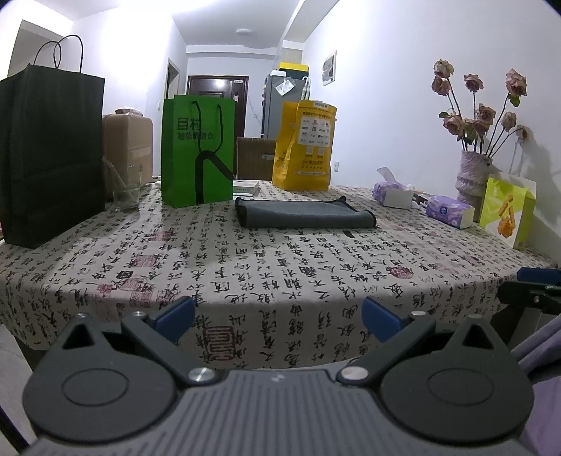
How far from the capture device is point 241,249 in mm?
395

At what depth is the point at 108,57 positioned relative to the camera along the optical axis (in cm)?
205.0

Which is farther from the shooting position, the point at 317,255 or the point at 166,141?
the point at 166,141

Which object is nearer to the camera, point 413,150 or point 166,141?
point 166,141

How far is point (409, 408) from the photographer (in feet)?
0.139

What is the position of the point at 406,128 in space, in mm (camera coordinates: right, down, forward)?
(702, -583, 1232)

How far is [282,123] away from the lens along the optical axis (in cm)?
83.2

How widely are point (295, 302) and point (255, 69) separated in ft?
16.600

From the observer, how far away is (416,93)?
1098mm

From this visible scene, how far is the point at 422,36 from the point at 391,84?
40.8 cm

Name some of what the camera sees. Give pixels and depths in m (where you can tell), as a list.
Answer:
- snack bag [507,210]
- black bag [49,154]
- calligraphy-print cloth [281,266]: 0.355 m
- yellow bag [304,147]: 0.798 m
- flower vase [473,174]: 0.677 m
- dark grey towel [302,213]: 0.555 m

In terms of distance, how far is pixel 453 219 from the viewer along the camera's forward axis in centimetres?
62.5

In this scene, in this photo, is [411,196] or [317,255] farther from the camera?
[411,196]

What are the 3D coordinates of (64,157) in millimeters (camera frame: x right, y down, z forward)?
(-408, -146, 357)

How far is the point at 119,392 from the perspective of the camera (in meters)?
0.044

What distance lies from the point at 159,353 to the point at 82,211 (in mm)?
538

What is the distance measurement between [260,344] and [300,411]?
0.253 m

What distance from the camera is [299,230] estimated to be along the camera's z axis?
0.495 metres
